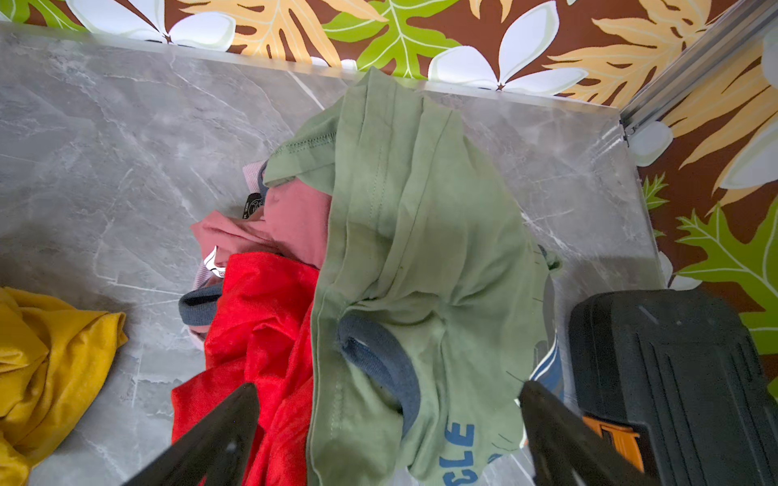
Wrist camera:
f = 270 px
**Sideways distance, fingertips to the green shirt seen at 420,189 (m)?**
0.023 m right

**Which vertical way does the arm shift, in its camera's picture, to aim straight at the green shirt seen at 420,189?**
up

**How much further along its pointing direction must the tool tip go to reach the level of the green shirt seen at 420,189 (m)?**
0.111 m

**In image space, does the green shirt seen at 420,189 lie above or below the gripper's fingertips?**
above

